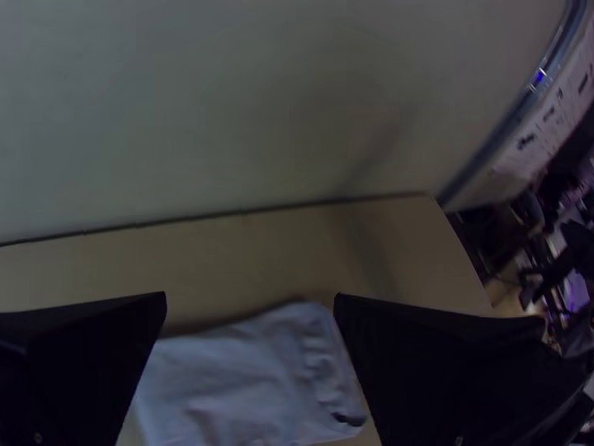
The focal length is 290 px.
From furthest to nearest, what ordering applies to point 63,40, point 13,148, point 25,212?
1. point 25,212
2. point 13,148
3. point 63,40

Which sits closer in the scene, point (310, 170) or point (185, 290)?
point (185, 290)

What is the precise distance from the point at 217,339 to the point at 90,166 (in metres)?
0.304

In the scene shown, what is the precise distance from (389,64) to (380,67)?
0.059 feet

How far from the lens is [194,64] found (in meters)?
0.268

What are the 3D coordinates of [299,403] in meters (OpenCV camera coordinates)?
(0.014, 0.262, 0.358)

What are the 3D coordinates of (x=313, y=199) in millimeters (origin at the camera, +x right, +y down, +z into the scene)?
(36, -49, 602)

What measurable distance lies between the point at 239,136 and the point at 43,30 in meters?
0.298

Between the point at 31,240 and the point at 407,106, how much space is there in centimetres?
72.5

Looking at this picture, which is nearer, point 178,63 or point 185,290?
point 178,63

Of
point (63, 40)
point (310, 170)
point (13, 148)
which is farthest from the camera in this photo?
point (310, 170)

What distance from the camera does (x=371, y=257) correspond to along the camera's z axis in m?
0.581

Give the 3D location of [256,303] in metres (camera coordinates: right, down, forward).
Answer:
(-0.060, 0.126, 0.432)

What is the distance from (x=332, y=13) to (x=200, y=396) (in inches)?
20.38

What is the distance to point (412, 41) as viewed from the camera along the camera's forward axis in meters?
0.346

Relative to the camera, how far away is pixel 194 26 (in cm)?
23.0

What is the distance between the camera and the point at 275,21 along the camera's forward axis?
26.2 centimetres

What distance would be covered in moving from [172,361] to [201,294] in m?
0.114

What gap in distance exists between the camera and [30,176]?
0.256m

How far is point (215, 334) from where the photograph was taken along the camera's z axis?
0.377 m

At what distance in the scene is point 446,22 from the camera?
1.070ft

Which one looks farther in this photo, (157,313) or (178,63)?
(178,63)

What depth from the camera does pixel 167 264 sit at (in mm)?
408
